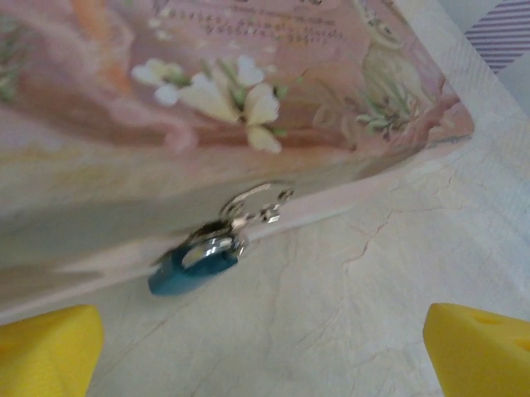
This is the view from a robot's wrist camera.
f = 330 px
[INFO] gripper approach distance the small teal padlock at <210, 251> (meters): 0.010
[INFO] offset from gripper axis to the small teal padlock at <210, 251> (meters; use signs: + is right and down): -0.015, -0.018
